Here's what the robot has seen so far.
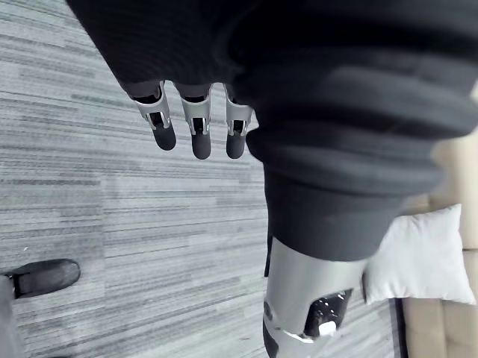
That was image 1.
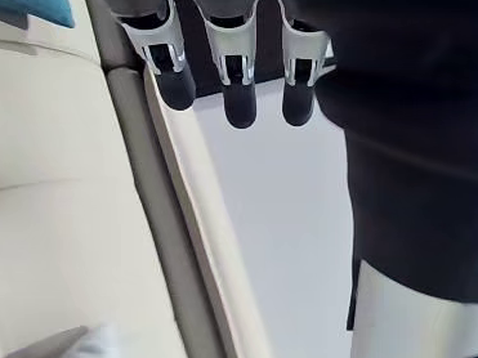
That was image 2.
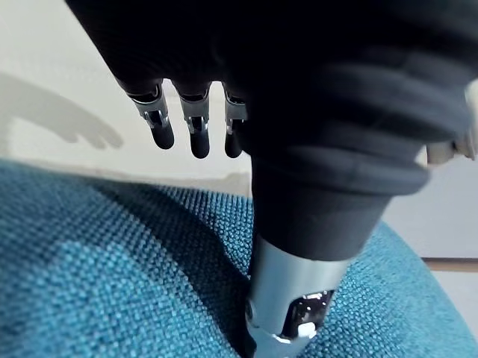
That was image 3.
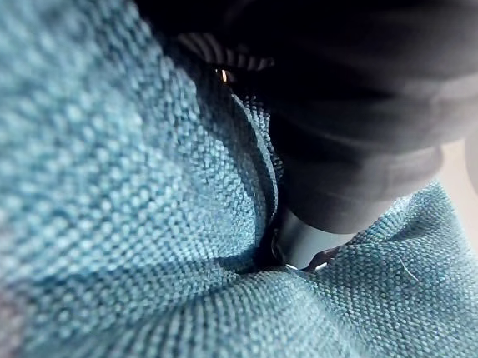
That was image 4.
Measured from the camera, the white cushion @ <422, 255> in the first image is 1021 millimeters away.
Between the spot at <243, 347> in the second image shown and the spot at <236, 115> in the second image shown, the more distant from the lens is the spot at <243, 347> in the second image shown.
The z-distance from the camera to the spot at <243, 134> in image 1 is 163 millimeters.
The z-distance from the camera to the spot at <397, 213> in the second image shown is 70 millimeters.
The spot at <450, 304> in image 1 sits 1064 millimeters from the camera.
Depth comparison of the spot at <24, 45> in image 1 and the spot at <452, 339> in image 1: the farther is the spot at <452, 339> in image 1.
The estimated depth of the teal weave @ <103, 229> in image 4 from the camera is 46 millimeters.
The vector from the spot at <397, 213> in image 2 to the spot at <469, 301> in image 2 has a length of 24 millimeters.
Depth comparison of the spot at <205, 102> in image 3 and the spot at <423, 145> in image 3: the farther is the spot at <205, 102> in image 3.
